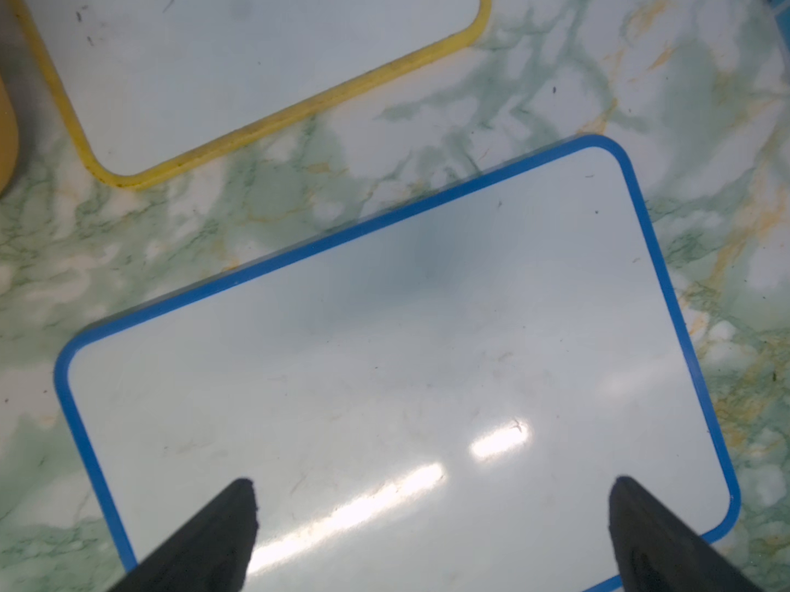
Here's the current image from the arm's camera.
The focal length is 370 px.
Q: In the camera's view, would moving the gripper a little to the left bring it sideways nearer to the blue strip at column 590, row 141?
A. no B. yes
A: A
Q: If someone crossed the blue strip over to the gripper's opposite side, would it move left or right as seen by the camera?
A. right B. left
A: B
